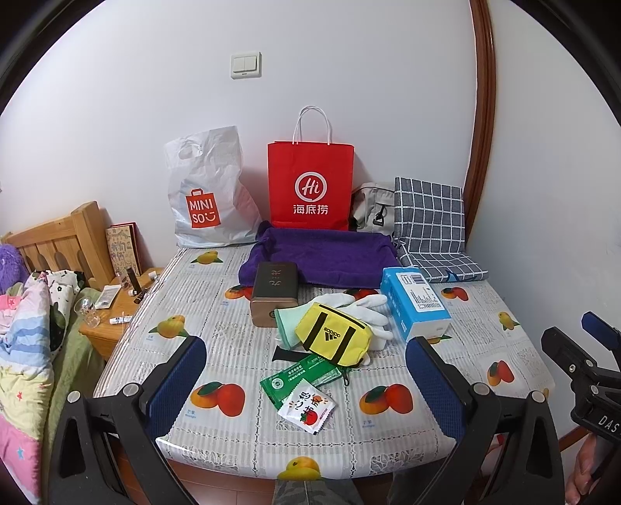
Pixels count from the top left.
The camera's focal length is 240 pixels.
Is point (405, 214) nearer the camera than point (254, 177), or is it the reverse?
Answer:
point (405, 214)
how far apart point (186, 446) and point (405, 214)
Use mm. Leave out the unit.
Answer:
680
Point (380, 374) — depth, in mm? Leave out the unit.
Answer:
339
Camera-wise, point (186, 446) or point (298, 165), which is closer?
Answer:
point (186, 446)
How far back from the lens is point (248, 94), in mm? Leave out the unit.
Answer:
549
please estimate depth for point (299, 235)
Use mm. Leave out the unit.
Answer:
667
